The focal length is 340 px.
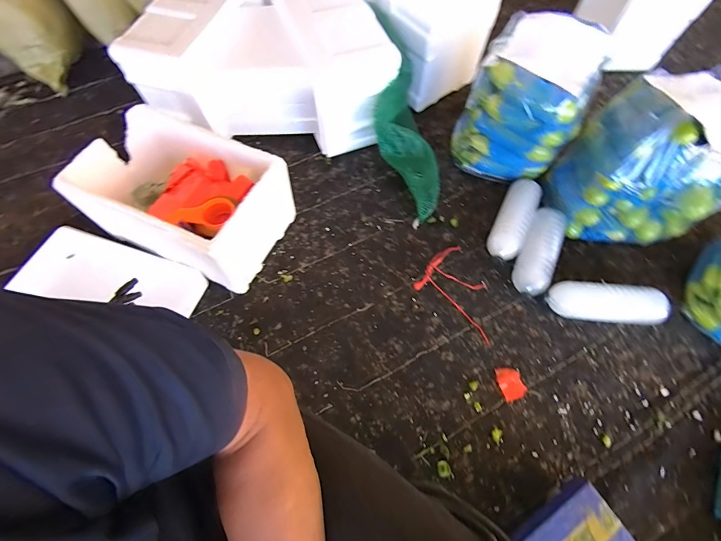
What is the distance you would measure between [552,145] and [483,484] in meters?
0.773

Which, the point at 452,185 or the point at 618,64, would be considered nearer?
the point at 452,185

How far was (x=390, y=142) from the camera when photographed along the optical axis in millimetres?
981

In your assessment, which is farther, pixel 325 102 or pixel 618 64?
pixel 618 64

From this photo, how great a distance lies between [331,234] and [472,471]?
66.0 cm

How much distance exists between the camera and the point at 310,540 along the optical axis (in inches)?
10.93

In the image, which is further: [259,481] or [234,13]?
[234,13]

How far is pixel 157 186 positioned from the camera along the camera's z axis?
954 millimetres

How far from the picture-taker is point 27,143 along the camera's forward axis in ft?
3.766

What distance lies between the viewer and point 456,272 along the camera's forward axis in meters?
0.926

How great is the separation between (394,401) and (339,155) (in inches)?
28.95

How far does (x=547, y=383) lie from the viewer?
797 mm

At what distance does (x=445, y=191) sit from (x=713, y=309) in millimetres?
680

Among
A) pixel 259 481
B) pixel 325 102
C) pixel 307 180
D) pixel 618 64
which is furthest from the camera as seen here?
pixel 618 64

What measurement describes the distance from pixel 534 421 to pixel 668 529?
29.4 centimetres

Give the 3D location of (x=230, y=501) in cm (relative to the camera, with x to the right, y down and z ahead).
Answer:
(-10.6, 18.9, 28.2)

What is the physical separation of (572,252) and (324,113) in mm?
768

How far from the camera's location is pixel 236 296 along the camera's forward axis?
89.3cm

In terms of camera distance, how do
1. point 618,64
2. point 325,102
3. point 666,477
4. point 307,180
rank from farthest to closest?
point 618,64 > point 307,180 > point 325,102 > point 666,477

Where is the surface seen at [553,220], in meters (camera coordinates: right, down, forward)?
(0.500, -0.129, 0.894)

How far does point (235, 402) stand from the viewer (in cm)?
26.8

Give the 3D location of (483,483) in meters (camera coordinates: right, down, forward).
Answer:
(0.253, 0.437, 0.708)

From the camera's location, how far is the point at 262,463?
0.935ft
